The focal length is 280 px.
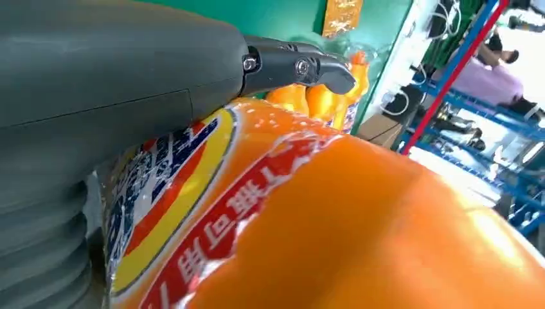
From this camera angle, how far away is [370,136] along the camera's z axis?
37.06 inches

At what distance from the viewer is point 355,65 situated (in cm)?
54.2
